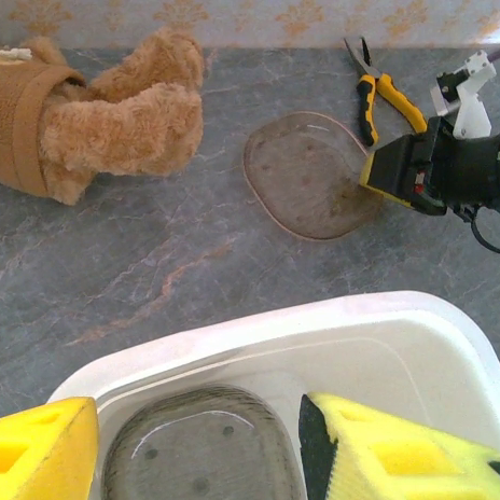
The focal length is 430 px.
If the left half of the photo were blacked out, could you still see the brown teddy bear? -> no
Is the left half of the image free of the brown teddy bear? -> no
